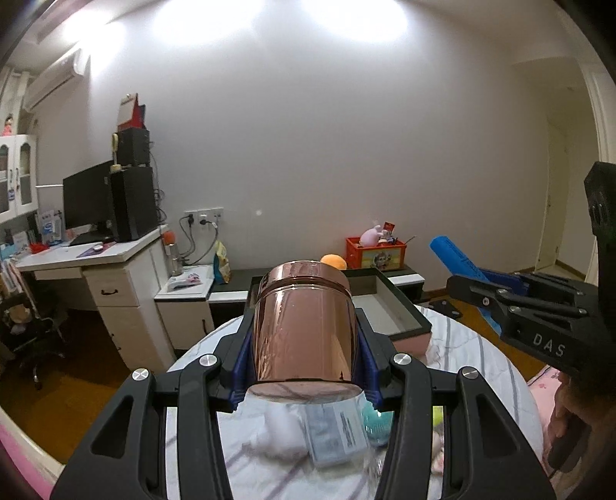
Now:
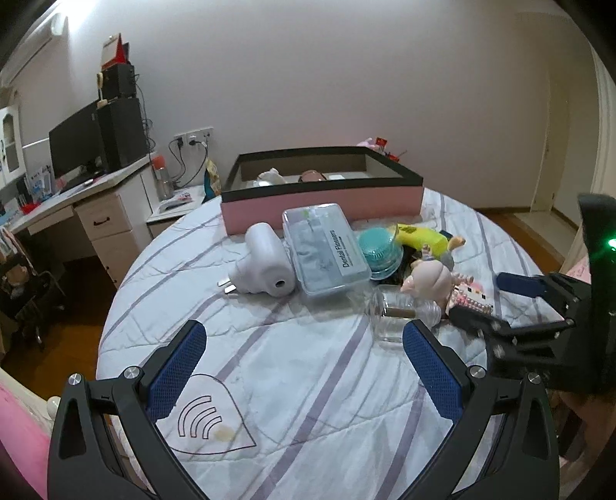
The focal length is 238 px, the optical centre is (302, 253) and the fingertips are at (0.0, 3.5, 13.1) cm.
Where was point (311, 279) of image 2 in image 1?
[320, 451]
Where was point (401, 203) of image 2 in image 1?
[409, 349]
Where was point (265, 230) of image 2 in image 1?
[283, 413]
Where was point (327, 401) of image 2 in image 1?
out of view
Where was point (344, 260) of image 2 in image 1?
[349, 440]
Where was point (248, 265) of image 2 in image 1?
[269, 442]
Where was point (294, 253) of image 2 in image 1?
[307, 428]
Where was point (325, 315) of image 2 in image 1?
[331, 475]
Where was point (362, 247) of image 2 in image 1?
[367, 418]
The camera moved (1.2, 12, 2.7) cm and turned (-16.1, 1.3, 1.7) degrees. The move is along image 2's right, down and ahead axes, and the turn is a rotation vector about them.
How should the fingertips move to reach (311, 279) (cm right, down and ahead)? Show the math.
In image 1: (320, 451)
Lens distortion: too large to triangulate
Depth ≈ 18.3 cm
Right of the camera = (x − centre x) × depth ÷ focal length = (311 − 302) × 18.3 ÷ 238 = 0.7 cm
Down from the camera = (y − centre y) × depth ÷ focal length = (279 − 253) × 18.3 ÷ 238 = 2.0 cm
From the fingertips = (right, down, depth) − fingertips = (0.7, 2.0, 18.3) − (0.0, 3.5, 13.1) = (0.7, -1.5, 5.2) cm
If I closed now, would that point be between the fingertips? no
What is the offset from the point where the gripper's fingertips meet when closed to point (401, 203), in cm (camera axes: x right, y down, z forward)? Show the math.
In image 1: (409, 349)
Lens distortion: too large to triangulate
Depth ≈ 30.7 cm
Right of the camera ≈ 13.8 cm
Down from the camera ≈ -7.0 cm
From the fingertips = (right, down, depth) − fingertips = (13.8, -7.0, 30.7) − (0.0, 3.5, 13.1) = (13.8, -10.5, 17.6) cm
If I closed now, would that point be between the fingertips? no
